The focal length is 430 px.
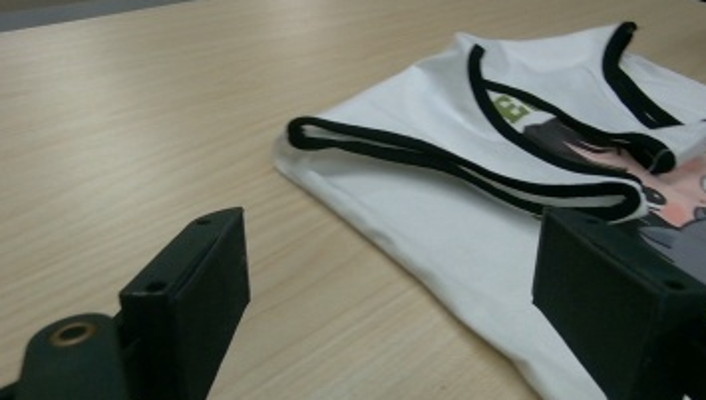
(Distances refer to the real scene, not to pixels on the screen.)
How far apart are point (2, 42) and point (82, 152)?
0.590 ft

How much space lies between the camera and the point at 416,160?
23.9 centimetres

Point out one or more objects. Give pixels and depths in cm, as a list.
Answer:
- folded strap [452,160]: 23.6 cm

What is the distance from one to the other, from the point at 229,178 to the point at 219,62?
5.49 inches

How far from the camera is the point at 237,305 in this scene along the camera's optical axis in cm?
9.4

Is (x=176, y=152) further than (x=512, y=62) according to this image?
No

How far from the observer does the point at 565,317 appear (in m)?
0.088

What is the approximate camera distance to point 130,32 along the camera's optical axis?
364 mm

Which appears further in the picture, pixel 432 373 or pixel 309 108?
pixel 309 108

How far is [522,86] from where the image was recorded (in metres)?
0.317

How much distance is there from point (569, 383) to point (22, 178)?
0.275 meters

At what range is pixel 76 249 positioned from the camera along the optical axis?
0.640 ft

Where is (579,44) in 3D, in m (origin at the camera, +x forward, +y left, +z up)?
(0.366, -0.194, 0.133)

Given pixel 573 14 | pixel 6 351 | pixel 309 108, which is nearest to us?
pixel 6 351

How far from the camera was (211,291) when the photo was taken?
0.080 metres

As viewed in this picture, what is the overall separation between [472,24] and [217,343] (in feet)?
1.363

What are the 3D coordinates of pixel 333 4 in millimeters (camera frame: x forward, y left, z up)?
(436, 20, 197)

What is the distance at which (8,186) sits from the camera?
22.2cm
